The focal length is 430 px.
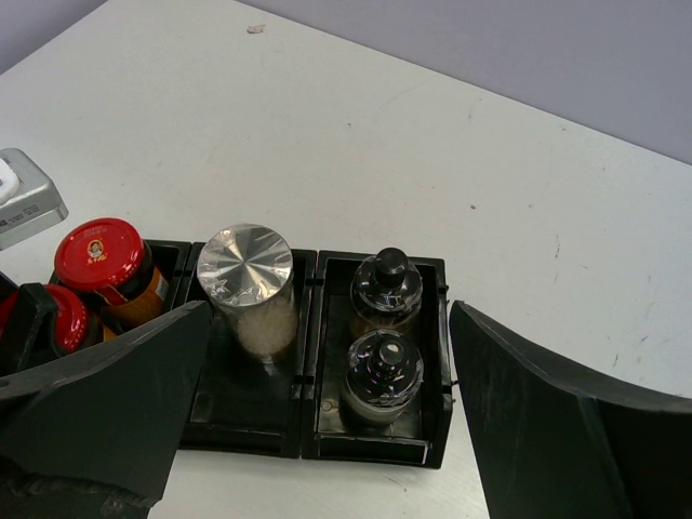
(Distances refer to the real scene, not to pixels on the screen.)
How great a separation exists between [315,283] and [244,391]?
131 mm

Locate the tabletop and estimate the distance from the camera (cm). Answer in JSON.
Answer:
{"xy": [433, 141], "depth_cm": 58.1}

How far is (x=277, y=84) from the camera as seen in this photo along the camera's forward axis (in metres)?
0.63

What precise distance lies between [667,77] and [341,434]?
56.5 cm

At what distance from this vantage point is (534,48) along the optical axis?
556 mm

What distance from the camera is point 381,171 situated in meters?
0.55

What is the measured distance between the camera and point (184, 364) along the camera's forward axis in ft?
0.42

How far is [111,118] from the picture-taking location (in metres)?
0.59

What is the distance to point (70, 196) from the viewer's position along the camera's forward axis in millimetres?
523

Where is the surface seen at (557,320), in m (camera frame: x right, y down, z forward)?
(0.230, 0.059, 0.458)

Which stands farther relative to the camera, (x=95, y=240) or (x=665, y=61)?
(x=665, y=61)

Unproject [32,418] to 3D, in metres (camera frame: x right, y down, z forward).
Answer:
(-0.050, 0.024, 0.066)

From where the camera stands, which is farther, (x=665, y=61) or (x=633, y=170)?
(x=633, y=170)

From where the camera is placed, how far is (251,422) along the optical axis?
398 millimetres

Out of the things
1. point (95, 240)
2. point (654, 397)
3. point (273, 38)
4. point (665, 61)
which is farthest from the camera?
point (273, 38)

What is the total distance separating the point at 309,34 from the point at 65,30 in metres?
0.41

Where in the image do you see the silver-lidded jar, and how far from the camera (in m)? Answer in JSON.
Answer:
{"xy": [251, 260], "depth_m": 0.308}

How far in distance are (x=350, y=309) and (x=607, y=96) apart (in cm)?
47.1

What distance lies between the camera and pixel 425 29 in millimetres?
610

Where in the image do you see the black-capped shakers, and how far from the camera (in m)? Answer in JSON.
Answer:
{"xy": [387, 279], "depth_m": 0.329}
